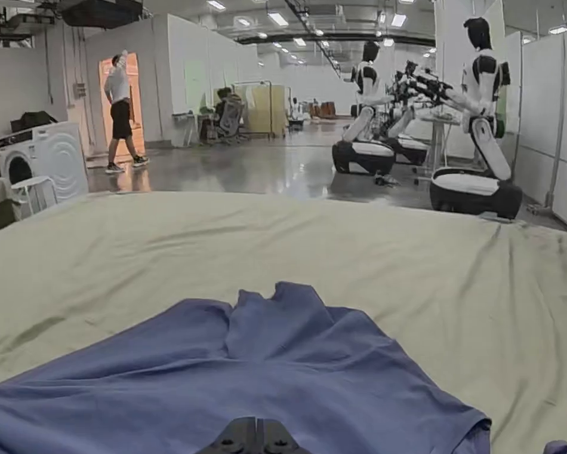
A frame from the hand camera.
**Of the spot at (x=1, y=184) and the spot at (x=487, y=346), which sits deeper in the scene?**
The spot at (x=1, y=184)

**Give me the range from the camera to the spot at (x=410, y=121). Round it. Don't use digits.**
Sixteen feet

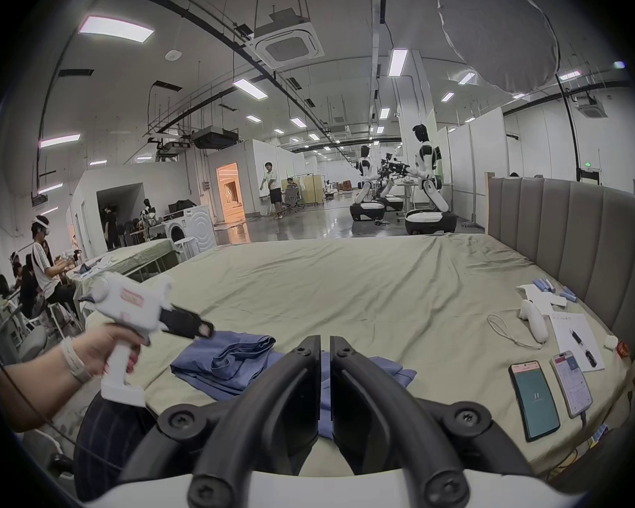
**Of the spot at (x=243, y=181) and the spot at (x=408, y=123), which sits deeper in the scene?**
The spot at (x=243, y=181)

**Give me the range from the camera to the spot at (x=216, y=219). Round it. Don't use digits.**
Twenty-five feet

